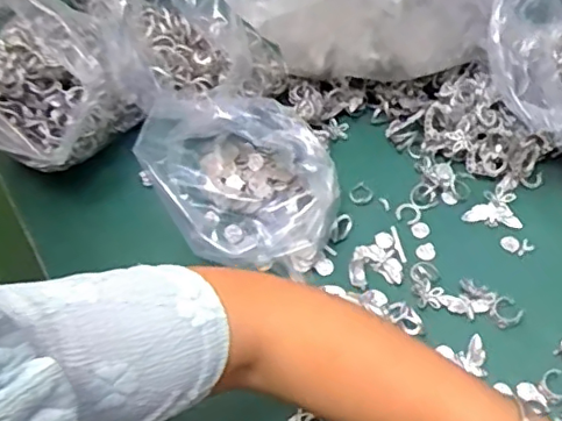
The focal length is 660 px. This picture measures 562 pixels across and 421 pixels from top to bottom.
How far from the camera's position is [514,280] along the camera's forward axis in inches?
21.19

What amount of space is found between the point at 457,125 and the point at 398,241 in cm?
12.4

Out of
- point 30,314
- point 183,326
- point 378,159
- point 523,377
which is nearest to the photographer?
point 30,314

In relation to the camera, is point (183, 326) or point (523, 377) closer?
point (183, 326)

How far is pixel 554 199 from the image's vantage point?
0.58 m

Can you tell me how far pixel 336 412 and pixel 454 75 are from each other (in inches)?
14.86

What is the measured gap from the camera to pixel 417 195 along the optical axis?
58.7 centimetres

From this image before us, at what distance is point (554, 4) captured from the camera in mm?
519

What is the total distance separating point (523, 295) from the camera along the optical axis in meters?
0.53

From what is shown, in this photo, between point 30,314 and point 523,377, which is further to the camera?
point 523,377

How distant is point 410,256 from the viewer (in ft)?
1.82

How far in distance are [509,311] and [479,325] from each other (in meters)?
0.03

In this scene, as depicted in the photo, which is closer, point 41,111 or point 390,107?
point 41,111

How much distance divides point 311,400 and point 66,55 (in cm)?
36.4

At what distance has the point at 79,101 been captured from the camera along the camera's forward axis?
0.56 metres

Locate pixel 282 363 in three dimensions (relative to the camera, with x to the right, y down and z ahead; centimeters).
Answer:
(0.1, 8.0, 34.4)

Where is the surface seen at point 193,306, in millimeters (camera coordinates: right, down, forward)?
(-42, 47, 323)

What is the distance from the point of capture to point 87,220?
62.1cm

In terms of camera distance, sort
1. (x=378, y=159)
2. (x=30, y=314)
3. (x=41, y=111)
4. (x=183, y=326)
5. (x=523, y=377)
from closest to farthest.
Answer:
(x=30, y=314) → (x=183, y=326) → (x=523, y=377) → (x=41, y=111) → (x=378, y=159)

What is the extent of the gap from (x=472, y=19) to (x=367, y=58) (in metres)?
0.14

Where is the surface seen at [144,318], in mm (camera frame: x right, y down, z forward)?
(-62, 49, 305)

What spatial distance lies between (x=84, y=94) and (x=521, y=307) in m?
0.40

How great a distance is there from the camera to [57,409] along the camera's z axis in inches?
10.05
